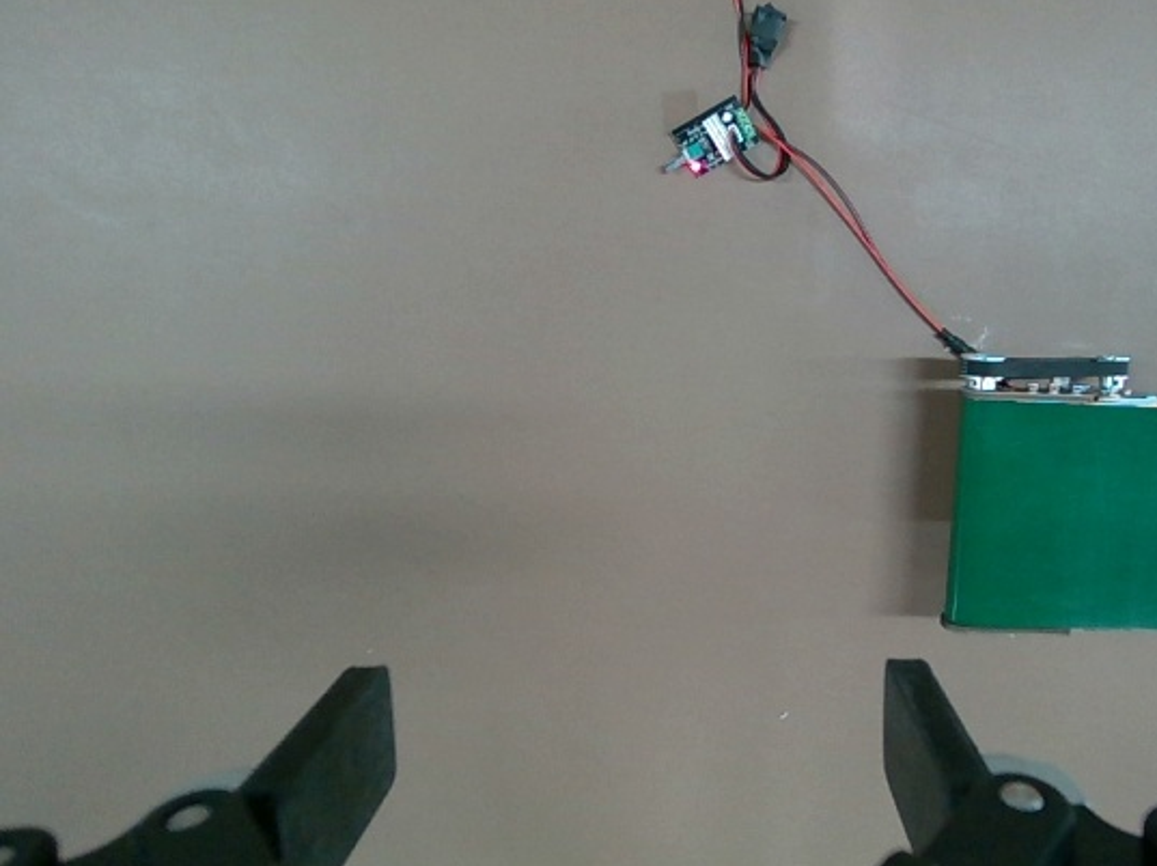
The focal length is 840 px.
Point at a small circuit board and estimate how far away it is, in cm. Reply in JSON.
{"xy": [720, 132], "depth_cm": 55.2}
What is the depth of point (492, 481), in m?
0.587
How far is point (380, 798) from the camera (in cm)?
14.5
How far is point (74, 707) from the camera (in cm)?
59.5
